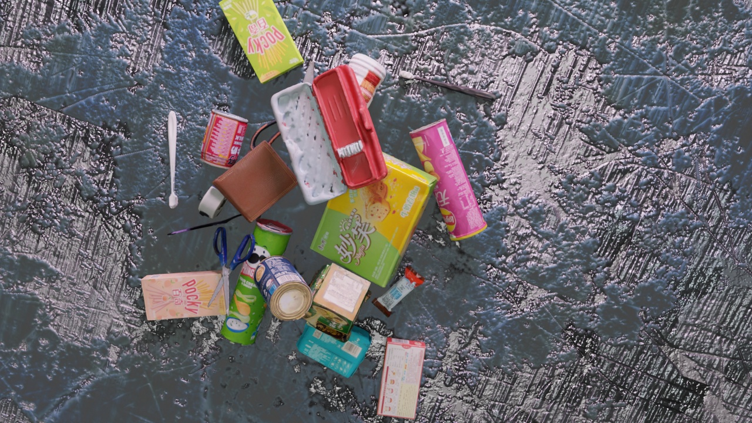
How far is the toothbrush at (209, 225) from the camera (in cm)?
102.4
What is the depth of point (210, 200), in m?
0.973
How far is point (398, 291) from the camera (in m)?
1.020
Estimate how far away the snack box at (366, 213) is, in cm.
95.6
